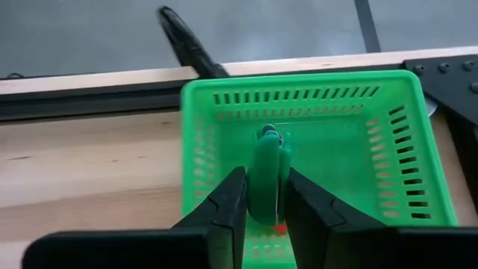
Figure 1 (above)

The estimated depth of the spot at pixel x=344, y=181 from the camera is 7.4 inches.
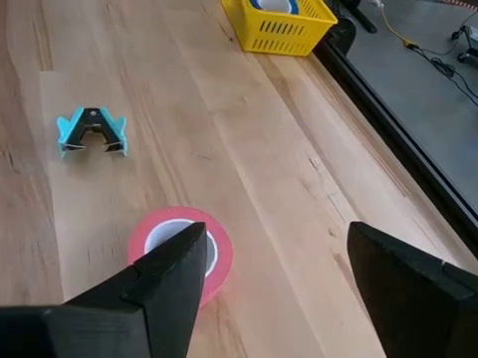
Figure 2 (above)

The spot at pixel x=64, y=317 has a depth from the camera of 1.5 inches.
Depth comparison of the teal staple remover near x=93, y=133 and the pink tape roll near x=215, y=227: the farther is the teal staple remover.
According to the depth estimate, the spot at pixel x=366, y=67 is 91.2 inches from the camera.
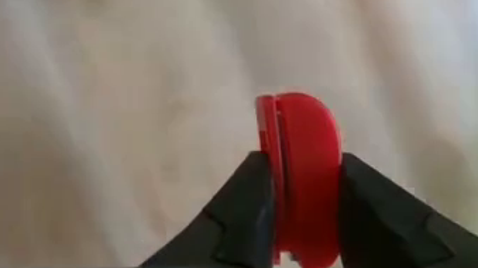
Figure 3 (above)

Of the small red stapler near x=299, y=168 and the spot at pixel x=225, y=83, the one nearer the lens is the small red stapler near x=299, y=168.
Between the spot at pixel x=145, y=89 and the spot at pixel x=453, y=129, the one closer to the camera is the spot at pixel x=145, y=89.
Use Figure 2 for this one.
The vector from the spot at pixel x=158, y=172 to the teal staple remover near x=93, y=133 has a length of 2.3 inches.
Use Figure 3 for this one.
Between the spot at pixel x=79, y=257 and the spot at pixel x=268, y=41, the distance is 3.6 inches.
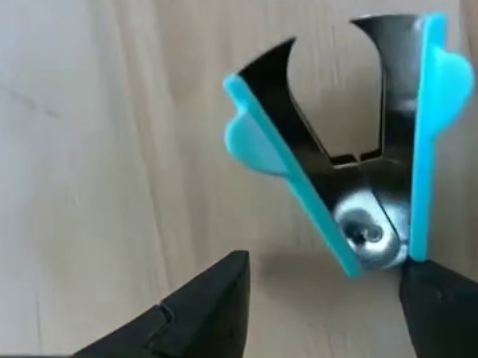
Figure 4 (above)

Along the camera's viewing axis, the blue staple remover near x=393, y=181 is 3.2 inches out.
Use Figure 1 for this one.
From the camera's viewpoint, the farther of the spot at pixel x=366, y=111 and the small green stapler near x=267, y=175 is the spot at pixel x=366, y=111.
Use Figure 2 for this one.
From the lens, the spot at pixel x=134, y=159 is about 9.9 inches away.
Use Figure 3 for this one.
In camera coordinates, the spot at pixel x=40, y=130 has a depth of 5.5 inches.
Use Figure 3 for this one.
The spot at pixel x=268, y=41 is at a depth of 6.1 inches.
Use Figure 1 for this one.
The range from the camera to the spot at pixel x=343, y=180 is 7.4 inches.
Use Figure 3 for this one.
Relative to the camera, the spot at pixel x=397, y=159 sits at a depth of 6.8 inches.
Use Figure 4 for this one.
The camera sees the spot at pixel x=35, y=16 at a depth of 4.1 inches.
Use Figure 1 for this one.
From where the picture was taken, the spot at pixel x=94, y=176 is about 7.7 inches away.
